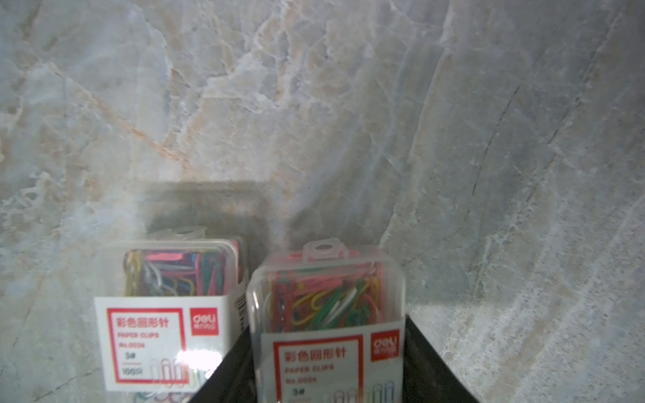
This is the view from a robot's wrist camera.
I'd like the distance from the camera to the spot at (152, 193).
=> 10.3 centimetres
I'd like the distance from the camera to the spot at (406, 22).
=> 9.5 centimetres
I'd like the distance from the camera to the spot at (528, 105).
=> 9.8 centimetres
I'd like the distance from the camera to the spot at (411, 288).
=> 10.7 centimetres
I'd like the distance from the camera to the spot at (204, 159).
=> 10.1 centimetres
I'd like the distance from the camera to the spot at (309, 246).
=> 10.3 centimetres
